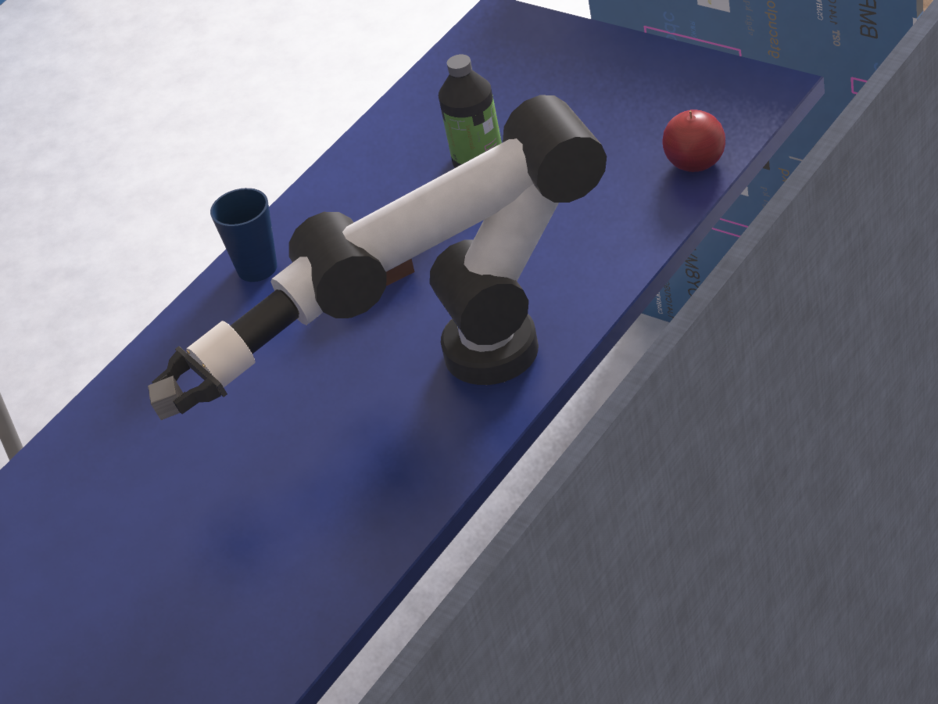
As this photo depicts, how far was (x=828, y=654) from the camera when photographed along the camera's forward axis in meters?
2.647

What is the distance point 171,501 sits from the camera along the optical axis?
2549 mm

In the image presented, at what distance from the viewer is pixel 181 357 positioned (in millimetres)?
2506

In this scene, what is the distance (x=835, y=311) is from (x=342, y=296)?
21.60 inches

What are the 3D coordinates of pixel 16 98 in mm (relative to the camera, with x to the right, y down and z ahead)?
(-945, -529, 4686)

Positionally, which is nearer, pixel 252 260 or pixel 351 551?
pixel 351 551

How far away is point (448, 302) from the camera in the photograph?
255.5cm

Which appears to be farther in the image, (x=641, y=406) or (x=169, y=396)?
(x=169, y=396)

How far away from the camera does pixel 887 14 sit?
123.39 inches

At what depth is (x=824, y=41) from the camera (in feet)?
10.611

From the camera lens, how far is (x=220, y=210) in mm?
2784

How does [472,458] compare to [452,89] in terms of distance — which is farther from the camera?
[452,89]

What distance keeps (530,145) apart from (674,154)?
1.253ft

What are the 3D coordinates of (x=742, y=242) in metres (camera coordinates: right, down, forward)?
(0.263, -0.105, 2.153)

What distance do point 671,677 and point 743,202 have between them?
55.67 inches

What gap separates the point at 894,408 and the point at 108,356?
183.7cm

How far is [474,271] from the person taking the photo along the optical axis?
2.537 metres
